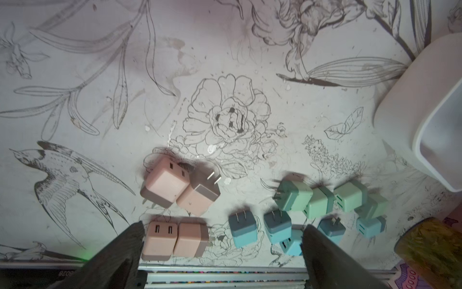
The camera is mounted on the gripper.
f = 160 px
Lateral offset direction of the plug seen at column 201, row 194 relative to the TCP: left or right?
Left, judging by the image.

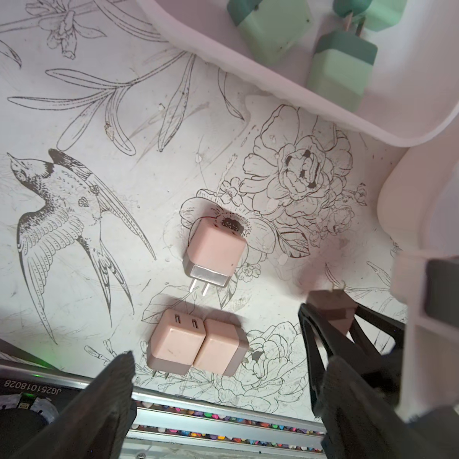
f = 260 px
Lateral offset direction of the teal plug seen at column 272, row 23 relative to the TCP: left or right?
Right, judging by the image.

